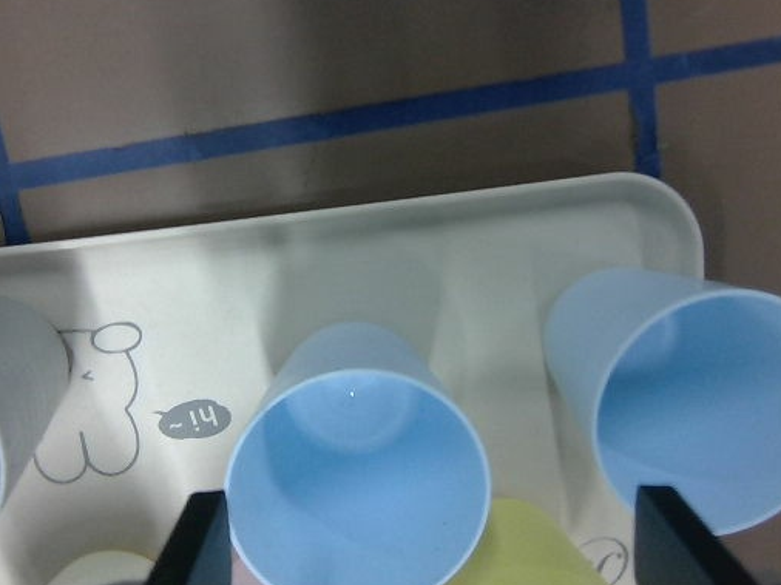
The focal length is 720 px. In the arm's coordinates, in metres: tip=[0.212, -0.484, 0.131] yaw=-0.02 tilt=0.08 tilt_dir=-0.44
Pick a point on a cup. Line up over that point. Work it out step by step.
Cup: at (377, 494)
Spot straight below the gripper: (383, 350)
Gap right in the image ≈ -0.007 m
Gap up in the image ≈ -0.040 m
Image right, in the arm's axes = (cos(yaw), sin(yaw)) = (cos(-0.02), sin(-0.02)) = (1.000, -0.020)
Image up, in the arm's axes = (-sin(yaw), cos(yaw)) = (0.020, 1.000)
Move = gap right × image right + gap up × image up = -0.007 × (1.000, -0.020) + (-0.040) × (0.020, 1.000) = (-0.008, -0.040) m
Target = tip + move = (0.212, -0.484) + (-0.008, -0.040) = (0.204, -0.524) m
Distance to move = √((-0.008)² + (-0.040)²) = 0.041 m
Lined up before moving (within 0.02 m)? 0.041 ≥ 0.02, so no
